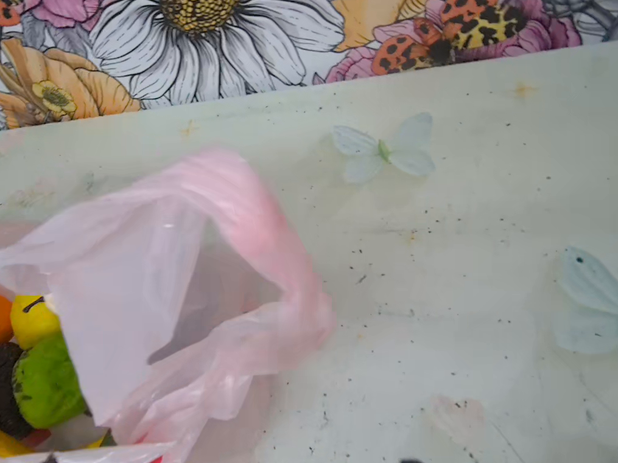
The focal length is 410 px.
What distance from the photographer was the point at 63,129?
583mm

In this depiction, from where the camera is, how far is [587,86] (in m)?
0.47

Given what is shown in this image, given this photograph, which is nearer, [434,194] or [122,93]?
[434,194]

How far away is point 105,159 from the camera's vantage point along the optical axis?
0.53m

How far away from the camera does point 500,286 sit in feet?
1.21

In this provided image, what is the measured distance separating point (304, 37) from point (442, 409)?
1.313 ft

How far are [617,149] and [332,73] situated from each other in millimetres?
295

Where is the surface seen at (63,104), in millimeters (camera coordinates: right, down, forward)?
(-376, -181, 570)

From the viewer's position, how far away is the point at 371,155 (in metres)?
0.46

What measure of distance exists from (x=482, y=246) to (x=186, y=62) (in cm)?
40.3

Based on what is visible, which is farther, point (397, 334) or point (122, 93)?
point (122, 93)

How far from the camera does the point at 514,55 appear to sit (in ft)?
1.76

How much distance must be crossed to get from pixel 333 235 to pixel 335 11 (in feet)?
0.80

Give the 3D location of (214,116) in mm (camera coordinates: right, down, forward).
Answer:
(-131, -144, 543)

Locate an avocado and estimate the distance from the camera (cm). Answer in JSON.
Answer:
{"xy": [49, 381], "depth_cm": 29.8}

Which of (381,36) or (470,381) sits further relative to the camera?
(381,36)

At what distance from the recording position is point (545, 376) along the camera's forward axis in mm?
328

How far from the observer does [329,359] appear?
1.145 feet

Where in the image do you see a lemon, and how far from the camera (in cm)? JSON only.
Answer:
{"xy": [33, 320], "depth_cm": 33.5}
